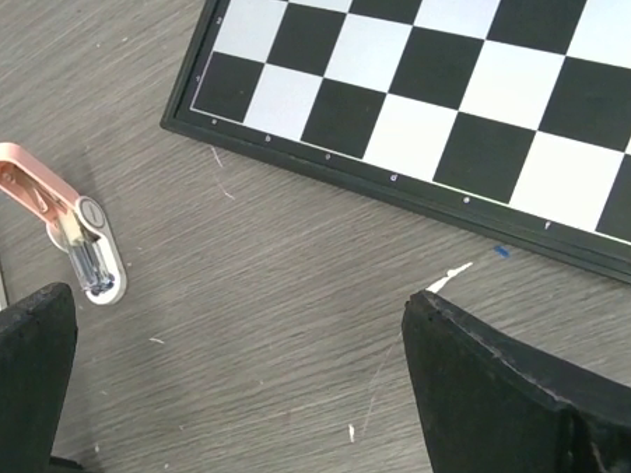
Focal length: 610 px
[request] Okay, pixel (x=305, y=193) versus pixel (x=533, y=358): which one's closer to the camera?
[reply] pixel (x=533, y=358)
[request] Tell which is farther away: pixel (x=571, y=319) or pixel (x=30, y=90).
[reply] pixel (x=30, y=90)
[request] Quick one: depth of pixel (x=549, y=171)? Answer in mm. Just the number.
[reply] 275
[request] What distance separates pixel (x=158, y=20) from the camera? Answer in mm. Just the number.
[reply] 379
